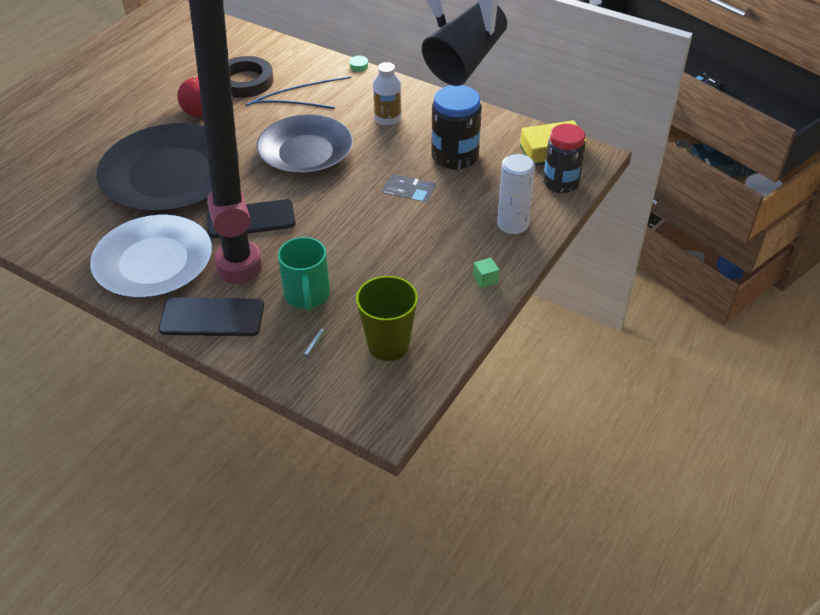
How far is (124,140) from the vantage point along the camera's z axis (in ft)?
5.647

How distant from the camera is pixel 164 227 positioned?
5.143ft

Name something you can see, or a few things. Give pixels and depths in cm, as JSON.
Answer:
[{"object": "cup", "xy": [464, 42], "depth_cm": 128.7}]

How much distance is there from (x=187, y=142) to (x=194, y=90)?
0.340 ft

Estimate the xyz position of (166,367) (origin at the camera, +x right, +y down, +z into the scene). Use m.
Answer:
(-0.587, 0.145, 2.234)

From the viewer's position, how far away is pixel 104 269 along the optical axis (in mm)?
1497

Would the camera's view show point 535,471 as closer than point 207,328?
No

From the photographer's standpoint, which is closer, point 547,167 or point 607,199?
point 547,167

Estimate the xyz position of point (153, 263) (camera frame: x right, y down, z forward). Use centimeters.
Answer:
(-42.0, -7.2, 151.7)

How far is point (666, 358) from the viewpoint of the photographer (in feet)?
7.358

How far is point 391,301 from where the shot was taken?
1.376 metres

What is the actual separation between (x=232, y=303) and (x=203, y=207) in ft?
0.839

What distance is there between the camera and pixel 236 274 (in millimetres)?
1469

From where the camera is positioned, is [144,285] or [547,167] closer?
[144,285]

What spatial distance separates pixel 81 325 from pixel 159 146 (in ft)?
2.556

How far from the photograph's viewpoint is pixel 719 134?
79.87 inches

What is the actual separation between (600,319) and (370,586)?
89.8cm

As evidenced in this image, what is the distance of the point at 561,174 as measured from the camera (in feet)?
5.256
